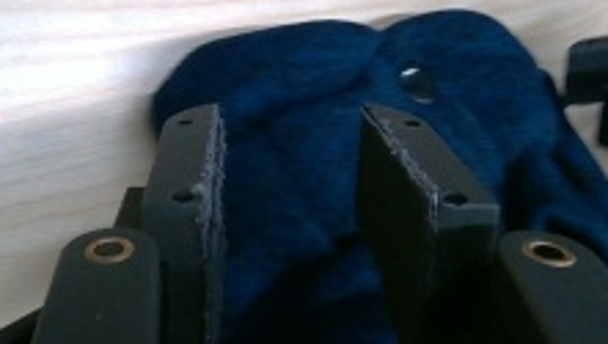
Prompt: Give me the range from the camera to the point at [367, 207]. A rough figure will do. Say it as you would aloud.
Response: Ninety-six millimetres.

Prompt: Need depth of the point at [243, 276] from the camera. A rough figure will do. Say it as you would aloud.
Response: One hundred six millimetres.

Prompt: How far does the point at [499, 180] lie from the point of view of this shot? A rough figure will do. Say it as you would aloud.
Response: One hundred seventy-eight millimetres.

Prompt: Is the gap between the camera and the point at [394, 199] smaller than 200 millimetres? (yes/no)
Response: Yes.

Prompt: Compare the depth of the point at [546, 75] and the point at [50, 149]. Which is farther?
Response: The point at [546, 75].

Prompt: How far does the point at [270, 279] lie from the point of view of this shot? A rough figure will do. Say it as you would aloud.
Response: One hundred seven millimetres.

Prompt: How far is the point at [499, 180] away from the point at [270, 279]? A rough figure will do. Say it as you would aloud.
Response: Ninety-six millimetres.

